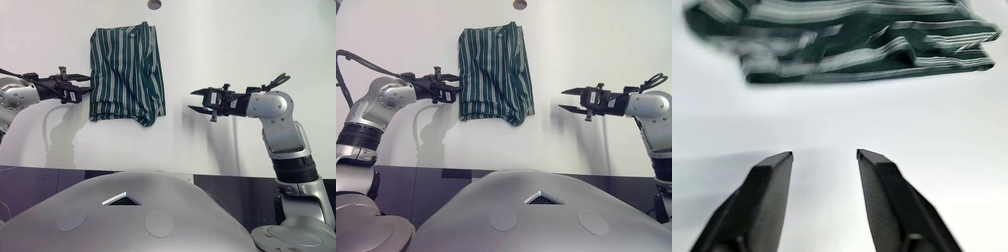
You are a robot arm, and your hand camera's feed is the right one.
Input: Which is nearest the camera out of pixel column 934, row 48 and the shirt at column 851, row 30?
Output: the shirt at column 851, row 30
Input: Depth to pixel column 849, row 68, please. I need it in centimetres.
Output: roughly 19.7 centimetres
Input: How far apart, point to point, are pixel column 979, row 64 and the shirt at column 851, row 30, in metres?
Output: roughly 0.192 metres
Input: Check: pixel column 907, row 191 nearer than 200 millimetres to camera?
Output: yes
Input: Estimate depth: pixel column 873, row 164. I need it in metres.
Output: roughly 0.077 metres
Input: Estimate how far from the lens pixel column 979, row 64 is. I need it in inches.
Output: roughly 10.5 inches
